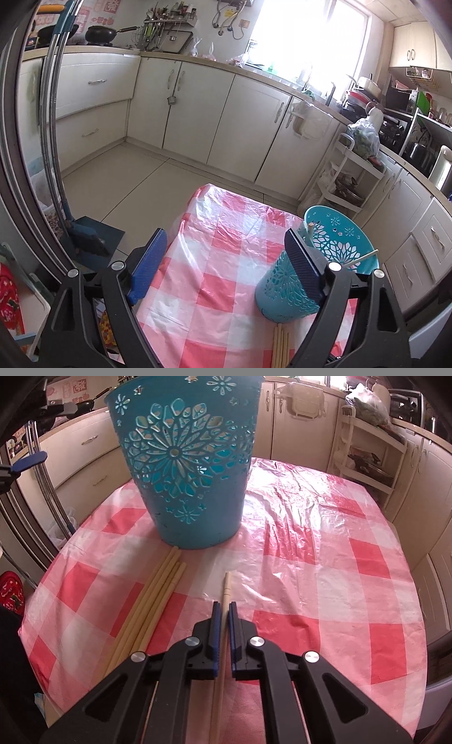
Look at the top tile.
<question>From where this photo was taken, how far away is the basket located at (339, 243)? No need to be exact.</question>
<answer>8in</answer>
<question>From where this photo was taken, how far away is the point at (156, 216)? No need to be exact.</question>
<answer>33in</answer>
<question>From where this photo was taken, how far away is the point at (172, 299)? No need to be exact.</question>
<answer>8in</answer>
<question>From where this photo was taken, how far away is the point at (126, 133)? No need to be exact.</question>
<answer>49in</answer>
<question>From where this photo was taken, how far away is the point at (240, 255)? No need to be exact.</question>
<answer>12in</answer>
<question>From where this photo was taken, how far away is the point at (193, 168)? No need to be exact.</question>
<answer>51in</answer>
